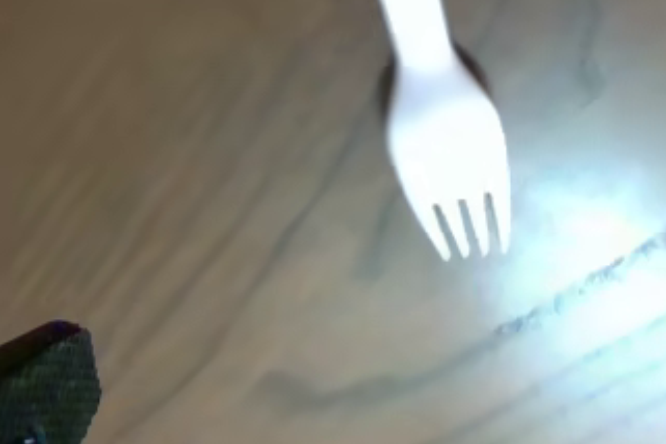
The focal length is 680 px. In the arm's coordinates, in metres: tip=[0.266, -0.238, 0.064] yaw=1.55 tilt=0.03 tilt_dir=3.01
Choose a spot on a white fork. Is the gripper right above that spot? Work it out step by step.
White fork: at (445, 127)
Where the gripper would land: (405, 171)
Offset right in the picture ~ 0.010 m
Offset up in the picture ~ 0.010 m
Picture right, in the arm's axes = (cos(yaw), sin(yaw)) = (cos(1.55), sin(1.55)) = (0.021, 1.000)
Picture up, in the arm's axes = (-sin(yaw), cos(yaw)) = (-1.000, 0.021)
Move = offset right * picture right + offset up * picture up = 0.010 * (0.021, 1.000) + 0.010 * (-1.000, 0.021) = (-0.010, 0.010) m
Goal = tip + move = (0.266, -0.238) + (-0.010, 0.010) = (0.256, -0.228) m
Length of the move = sqrt((-0.010)**2 + 0.010**2) = 0.014 m
Lined up (within 0.02 m)? 0.014 < 0.02, so yes
